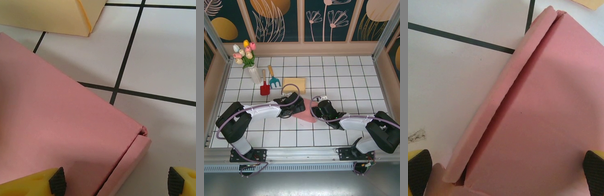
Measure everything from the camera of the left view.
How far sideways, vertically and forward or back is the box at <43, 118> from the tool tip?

Left 0.047 metres, up 0.016 metres, forward 0.034 metres.

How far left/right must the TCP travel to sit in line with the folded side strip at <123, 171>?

Right 0.004 metres.

